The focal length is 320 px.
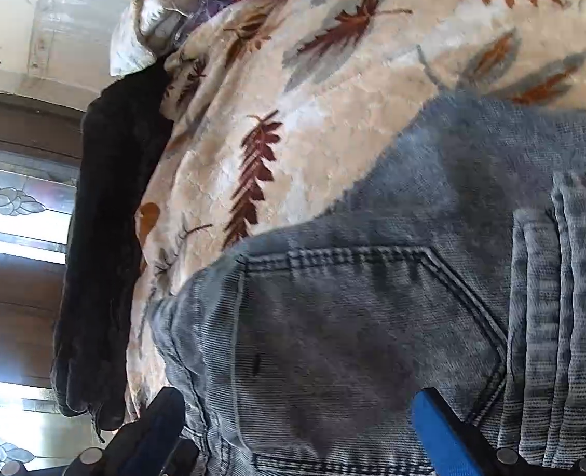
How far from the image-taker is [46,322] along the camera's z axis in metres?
0.747

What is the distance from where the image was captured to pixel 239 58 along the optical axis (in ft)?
1.316

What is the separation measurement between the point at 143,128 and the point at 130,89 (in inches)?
4.75

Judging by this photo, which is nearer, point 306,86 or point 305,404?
point 305,404

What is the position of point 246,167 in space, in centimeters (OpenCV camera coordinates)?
(-4.3, -6.7, 29.4)

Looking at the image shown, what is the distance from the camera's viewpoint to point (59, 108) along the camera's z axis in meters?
0.893

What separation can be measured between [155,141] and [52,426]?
96.3 centimetres

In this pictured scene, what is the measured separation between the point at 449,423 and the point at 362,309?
6.1 cm

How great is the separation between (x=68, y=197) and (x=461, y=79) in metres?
1.153

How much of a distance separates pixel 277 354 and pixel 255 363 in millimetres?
12

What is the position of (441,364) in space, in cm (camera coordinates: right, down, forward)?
(5.7, 4.5, 10.4)

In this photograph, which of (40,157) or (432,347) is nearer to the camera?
(432,347)

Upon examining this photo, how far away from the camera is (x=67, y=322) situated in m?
0.406

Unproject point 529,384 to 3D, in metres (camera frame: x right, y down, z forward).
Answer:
(0.082, 0.045, 0.078)

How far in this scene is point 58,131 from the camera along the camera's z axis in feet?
2.929

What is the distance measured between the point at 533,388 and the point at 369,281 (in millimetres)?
78

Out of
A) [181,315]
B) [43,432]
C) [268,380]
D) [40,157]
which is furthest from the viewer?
[40,157]

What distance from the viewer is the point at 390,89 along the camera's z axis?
19.0 centimetres

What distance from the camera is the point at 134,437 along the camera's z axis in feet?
0.216

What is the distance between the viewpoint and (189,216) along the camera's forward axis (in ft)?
1.065

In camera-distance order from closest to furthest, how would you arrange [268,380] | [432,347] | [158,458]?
1. [158,458]
2. [432,347]
3. [268,380]

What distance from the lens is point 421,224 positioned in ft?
0.402

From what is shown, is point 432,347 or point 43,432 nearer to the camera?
point 432,347
